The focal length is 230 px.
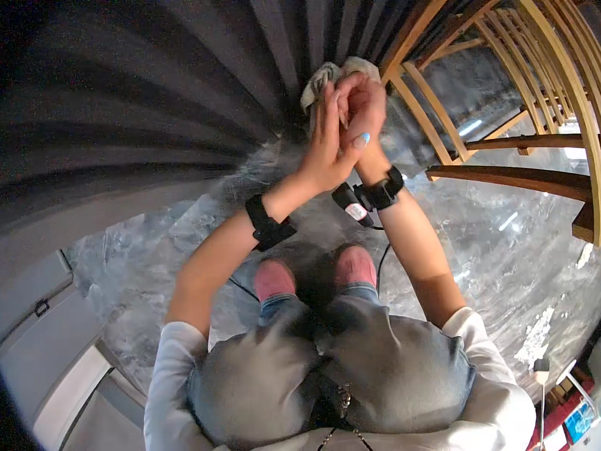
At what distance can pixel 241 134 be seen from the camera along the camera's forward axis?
0.487 meters

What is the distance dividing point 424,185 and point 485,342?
1.291 feet

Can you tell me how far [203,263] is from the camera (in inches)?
10.81

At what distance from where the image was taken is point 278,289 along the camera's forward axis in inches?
20.06

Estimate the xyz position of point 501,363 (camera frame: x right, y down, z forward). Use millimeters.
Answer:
(212, 148, 143)

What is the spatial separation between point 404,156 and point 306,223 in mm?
274

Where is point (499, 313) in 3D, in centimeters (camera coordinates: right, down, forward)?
(70.3, 31.1, 55.4)

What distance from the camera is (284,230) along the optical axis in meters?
0.355

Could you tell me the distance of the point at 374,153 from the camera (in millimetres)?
269

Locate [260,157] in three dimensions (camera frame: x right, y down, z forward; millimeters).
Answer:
(-92, -153, 501)

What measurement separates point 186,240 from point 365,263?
45.7 cm

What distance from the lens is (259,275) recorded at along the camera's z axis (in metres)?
0.531

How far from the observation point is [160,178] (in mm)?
522

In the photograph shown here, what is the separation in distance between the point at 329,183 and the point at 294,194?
0.157ft

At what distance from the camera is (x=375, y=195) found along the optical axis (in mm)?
294

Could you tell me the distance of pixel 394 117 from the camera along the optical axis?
1.465 ft
